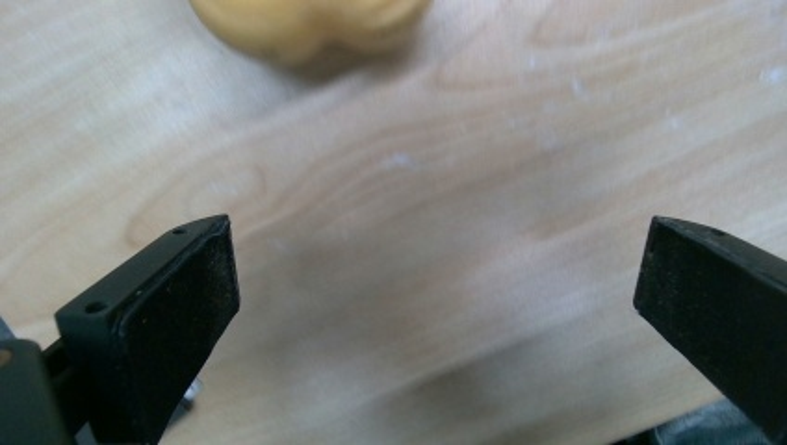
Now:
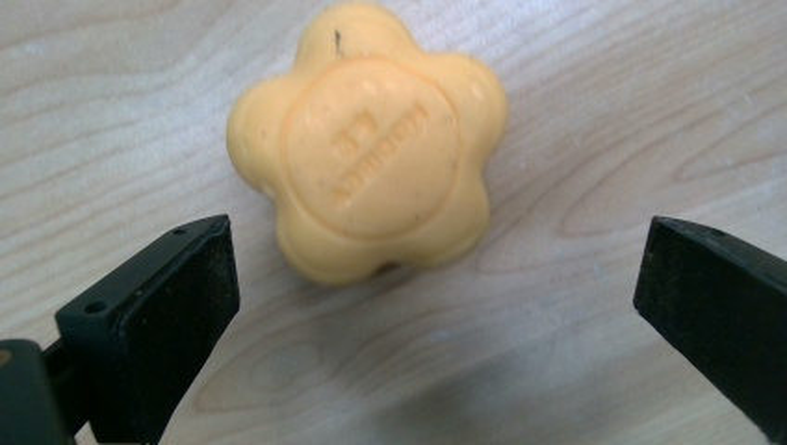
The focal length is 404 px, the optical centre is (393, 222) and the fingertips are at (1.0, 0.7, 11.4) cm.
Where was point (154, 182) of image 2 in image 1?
out of view
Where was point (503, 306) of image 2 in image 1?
[469, 129]
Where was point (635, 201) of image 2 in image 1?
[622, 3]
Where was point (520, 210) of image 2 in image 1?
[488, 11]
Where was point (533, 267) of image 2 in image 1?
[503, 82]
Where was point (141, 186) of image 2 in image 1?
out of view
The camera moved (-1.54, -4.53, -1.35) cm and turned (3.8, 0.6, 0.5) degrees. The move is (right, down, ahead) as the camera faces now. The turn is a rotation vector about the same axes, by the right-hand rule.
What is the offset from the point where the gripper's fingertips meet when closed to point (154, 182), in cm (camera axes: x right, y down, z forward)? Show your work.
Match in image 1: out of view, so can't triangulate
Estimated depth: about 11.9 cm
Right of the camera = (x - centre x) * depth / focal length = (154 - 393) * 11.9 / 404 = -7.0 cm
Down from the camera = (y - centre y) * depth / focal length = (182 - 222) * 11.9 / 404 = -1.2 cm
Offset = (right, down, depth) - fingertips = (-7.0, -1.2, 11.9) - (1.0, 0.7, 11.4) = (-8.0, -1.9, 0.5) cm
If I closed now, would that point be between the fingertips? no
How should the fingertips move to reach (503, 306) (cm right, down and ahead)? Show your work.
Match in image 1: (469, 129)
Lens distortion: small
Without the rotation = (469, 129) rotated by (-3.8, -0.6, -0.5) degrees = (463, 156)
Parallax in y = 156 - 306 = -150 px
Pixels from centre = 156 - 222 = -66 px
Depth = (focal length * move down - pixels from centre * move ahead) / parallax = (404 * (-4.53) - (-66) * (-1.35)) / (-150) = (-1830.12 - 89.1) / (-150) = -1919.22 / (-150) = 12.8 cm
Right of the camera = (x - centre x) * depth / focal length = (503 - 393) * 12.8 / 404 = 3.5 cm
Down from the camera = (y - centre y) * depth / focal length = (306 - 222) * 12.8 / 404 = 2.7 cm
Offset = (right, down, depth) - fingertips = (3.5, 2.7, 12.8) - (1.0, 0.7, 11.4) = (2.5, 2.0, 1.4) cm
If I closed now, would that point be between the fingertips? no
